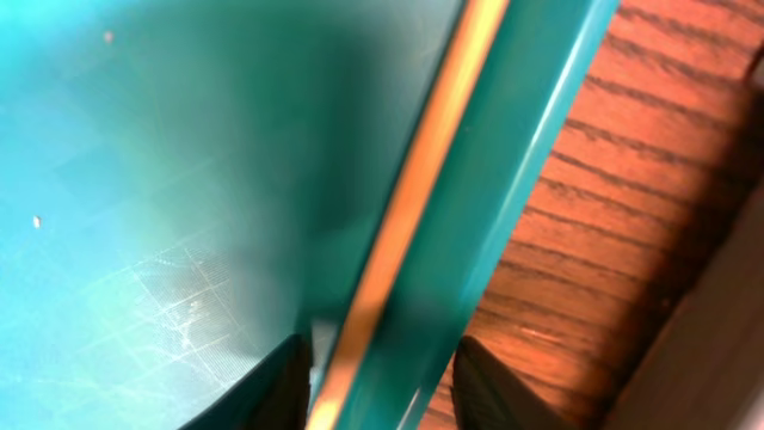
Question: Which direction along each gripper axis, and how far, to get the fingertips on the wooden stick @ (396, 233)? Roughly is fine.
Answer: Shift 0 inches to the right, 1 inch up and 0 inches forward.

